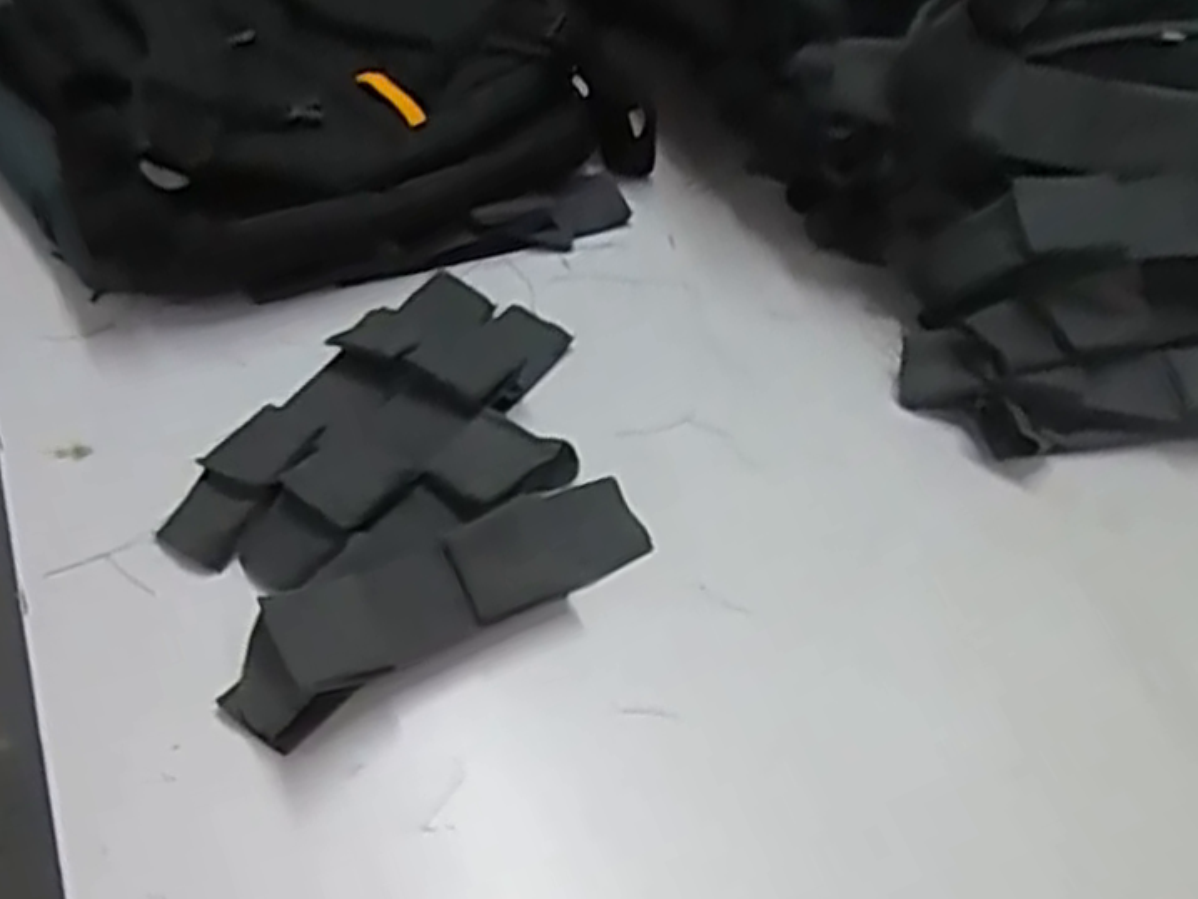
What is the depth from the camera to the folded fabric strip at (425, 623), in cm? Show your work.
Opposite edges: (221, 708), (621, 490)
True size across the line of sight ~ 20.0 cm
Size in the image = sqrt((621 - 221)**2 + (708 - 490)**2) = 456 px
Focal length ~ 1150 px
Distance = focal length * true size / size in the image = 1150 * 20.0 / 456 = 50.4 cm
